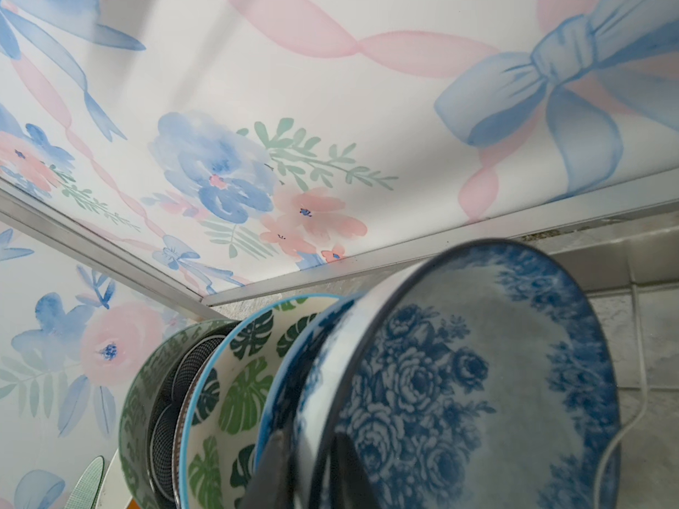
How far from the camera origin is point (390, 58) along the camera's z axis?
222mm

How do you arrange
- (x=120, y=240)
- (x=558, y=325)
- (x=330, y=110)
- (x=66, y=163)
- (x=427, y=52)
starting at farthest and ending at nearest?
(x=120, y=240) > (x=66, y=163) > (x=330, y=110) > (x=427, y=52) > (x=558, y=325)

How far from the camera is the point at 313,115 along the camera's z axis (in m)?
0.27

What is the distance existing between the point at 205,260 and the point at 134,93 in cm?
29.6

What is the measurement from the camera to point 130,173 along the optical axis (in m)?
0.42

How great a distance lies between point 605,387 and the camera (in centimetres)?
13.8

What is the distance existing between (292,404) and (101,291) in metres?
0.68

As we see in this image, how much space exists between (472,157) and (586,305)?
0.504 feet

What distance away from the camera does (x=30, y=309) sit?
1.855 feet

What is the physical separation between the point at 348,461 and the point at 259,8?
23.5cm

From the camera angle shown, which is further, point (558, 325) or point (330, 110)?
point (330, 110)

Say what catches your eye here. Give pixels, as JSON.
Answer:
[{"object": "blue flower bowl", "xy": [467, 415]}]

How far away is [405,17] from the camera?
0.660ft

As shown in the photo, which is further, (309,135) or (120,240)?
(120,240)

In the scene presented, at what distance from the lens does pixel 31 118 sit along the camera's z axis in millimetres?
389

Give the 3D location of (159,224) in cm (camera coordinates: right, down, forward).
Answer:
(-26.4, -4.1, 51.7)

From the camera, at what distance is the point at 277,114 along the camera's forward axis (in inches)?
11.12

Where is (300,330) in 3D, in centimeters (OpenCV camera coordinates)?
(-2.1, 3.5, 18.4)
